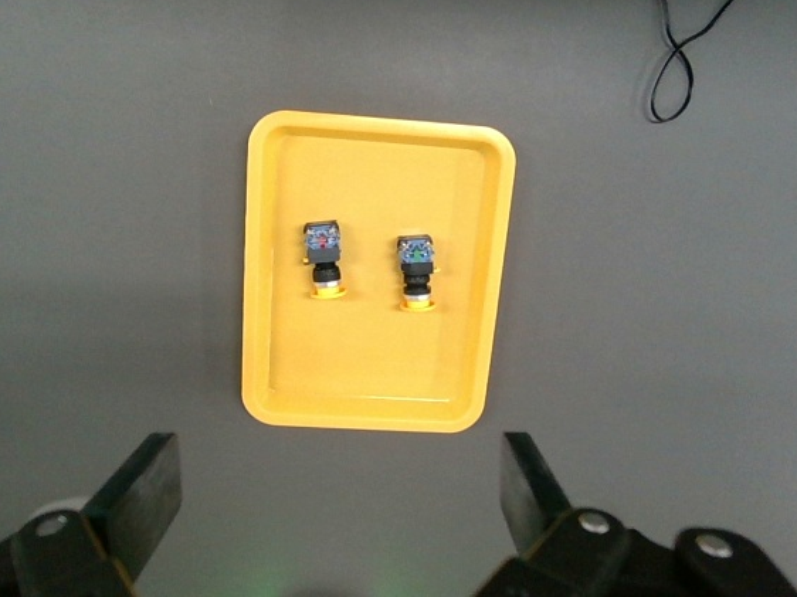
> Could you estimate how far the yellow tray located at (353, 362) is from the camera?
0.618 m.
> For a two-finger grasp, how wide is the yellow tray located at (353, 362)?
0.263 m.
